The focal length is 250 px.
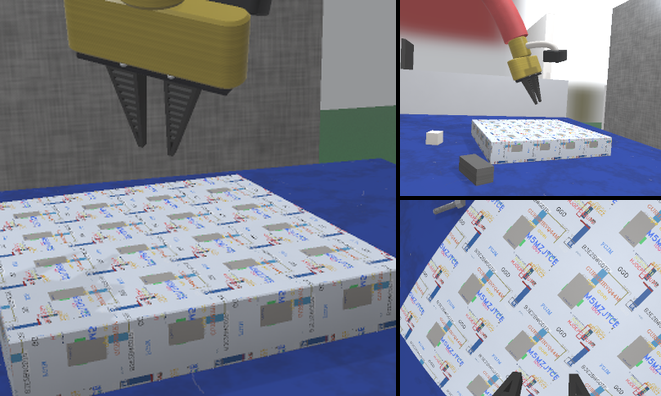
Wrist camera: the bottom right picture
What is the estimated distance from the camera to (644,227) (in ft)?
0.43

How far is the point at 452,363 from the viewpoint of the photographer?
192mm

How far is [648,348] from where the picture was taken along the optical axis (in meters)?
0.14

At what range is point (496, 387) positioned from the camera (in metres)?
0.18

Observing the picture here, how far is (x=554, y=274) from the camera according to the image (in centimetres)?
15.4

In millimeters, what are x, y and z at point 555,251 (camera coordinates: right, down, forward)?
(15, -29, 152)

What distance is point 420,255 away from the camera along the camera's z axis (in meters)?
0.24

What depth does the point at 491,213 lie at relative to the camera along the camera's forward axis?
0.543ft

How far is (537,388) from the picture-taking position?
6.57 inches

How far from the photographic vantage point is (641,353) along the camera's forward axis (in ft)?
0.46
